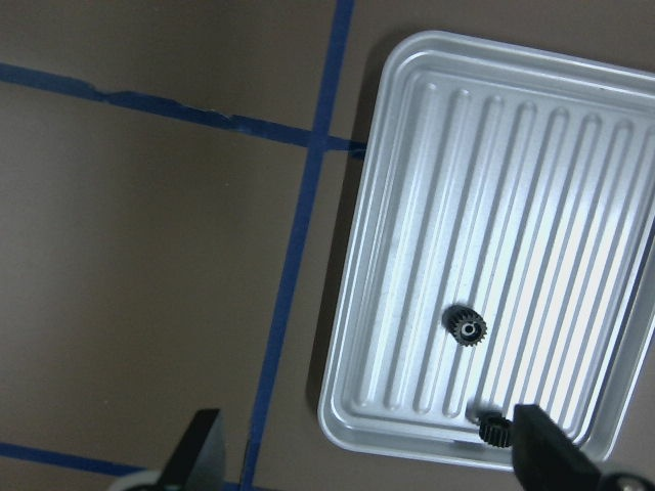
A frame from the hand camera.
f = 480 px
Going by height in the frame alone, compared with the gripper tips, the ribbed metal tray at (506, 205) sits higher.
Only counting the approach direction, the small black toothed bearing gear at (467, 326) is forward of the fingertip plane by 5.6 in.
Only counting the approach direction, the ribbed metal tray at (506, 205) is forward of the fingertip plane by 5.5 in.
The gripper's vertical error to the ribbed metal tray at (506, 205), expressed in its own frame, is 2.7 in up.
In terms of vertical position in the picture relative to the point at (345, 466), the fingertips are further up.
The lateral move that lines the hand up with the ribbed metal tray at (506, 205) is 3.8 in right.
